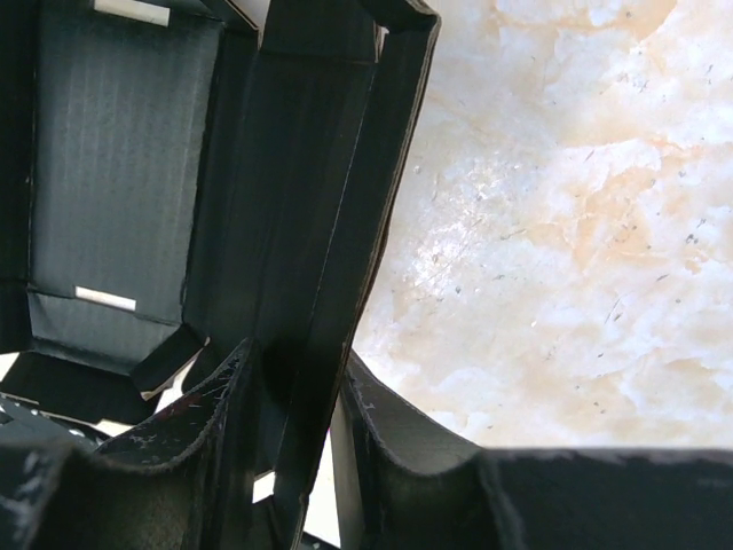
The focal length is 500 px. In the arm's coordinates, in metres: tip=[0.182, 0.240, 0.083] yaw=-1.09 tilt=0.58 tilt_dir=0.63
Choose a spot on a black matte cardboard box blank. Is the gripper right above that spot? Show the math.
Black matte cardboard box blank: pixel (190, 140)
Going straight down, the gripper lands at: (294, 346)
Offset right in the picture ≈ -0.049 m
Offset up in the picture ≈ 0.058 m
Picture right, in the arm's axes = (cos(yaw), sin(yaw)) = (cos(-1.09), sin(-1.09)) = (0.462, -0.887)
Picture up, in the arm's axes = (-sin(yaw), cos(yaw)) = (0.887, 0.462)
Move = offset right × picture right + offset up × picture up = -0.049 × (0.462, -0.887) + 0.058 × (0.887, 0.462) = (0.029, 0.070) m
New position = tip + move = (0.182, 0.240) + (0.029, 0.070) = (0.211, 0.310) m
Length of the move = √(0.029² + 0.070²) = 0.076 m
Lined up (within 0.02 m)? 0.076 ≥ 0.02, so no
